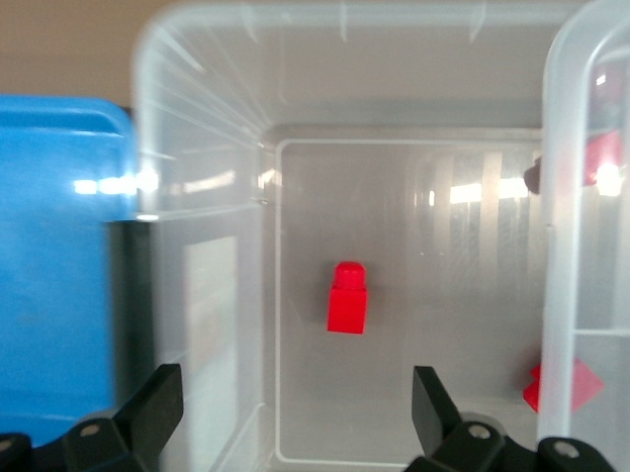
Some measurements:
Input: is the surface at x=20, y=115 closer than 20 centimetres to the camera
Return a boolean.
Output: False
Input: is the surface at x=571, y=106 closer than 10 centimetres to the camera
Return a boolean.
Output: False
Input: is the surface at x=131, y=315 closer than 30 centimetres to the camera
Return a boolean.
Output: True
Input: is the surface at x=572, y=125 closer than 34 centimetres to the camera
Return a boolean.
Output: True
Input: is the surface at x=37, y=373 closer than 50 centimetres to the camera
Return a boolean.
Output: True
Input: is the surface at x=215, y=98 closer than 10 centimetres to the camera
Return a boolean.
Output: False
